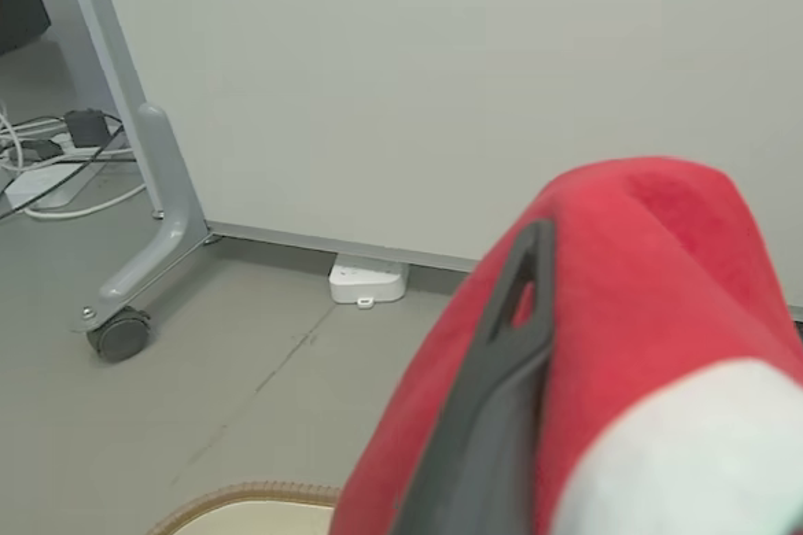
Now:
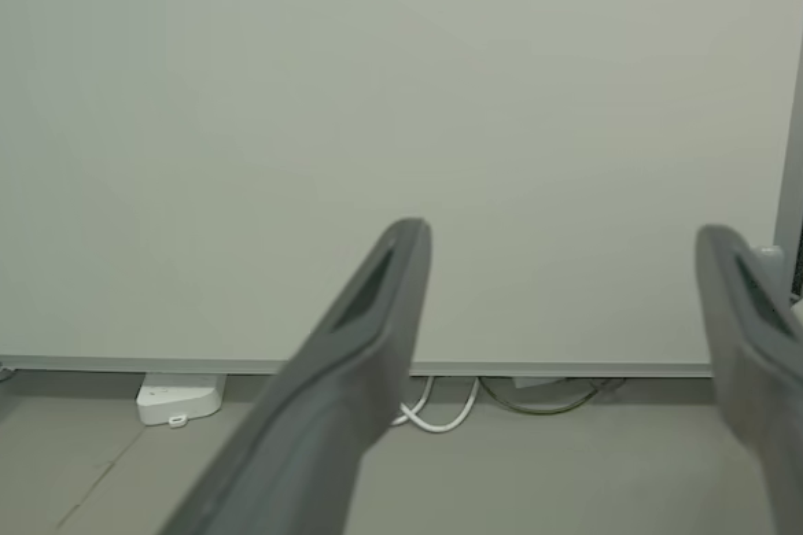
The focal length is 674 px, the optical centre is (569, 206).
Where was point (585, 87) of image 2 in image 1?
out of view
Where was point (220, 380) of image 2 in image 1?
[404, 269]
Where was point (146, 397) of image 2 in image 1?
[337, 276]
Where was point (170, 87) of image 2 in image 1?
out of view
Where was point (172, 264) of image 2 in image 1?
[368, 151]
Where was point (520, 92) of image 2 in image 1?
out of view
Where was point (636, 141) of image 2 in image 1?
out of view
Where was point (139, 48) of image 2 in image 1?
out of view
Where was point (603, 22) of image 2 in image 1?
out of view
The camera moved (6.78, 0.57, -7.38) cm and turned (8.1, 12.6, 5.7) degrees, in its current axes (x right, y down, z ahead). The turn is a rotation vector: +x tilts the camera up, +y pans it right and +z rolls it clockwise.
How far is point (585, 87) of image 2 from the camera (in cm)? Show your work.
Match in image 1: out of view, so can't triangulate
Depth ~ 67.2 cm
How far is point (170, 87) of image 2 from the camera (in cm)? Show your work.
Match in image 1: out of view, so can't triangulate
Depth ~ 67.2 cm
